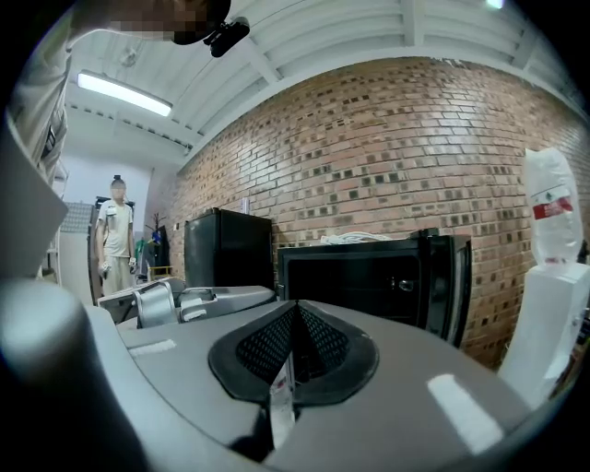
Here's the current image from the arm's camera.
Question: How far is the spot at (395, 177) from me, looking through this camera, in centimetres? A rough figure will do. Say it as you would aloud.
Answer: Fifty-seven centimetres

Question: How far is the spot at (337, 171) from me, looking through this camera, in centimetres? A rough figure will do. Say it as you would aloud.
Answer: Seventy-one centimetres

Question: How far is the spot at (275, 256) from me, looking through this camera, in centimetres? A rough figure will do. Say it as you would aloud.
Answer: Eighty-seven centimetres

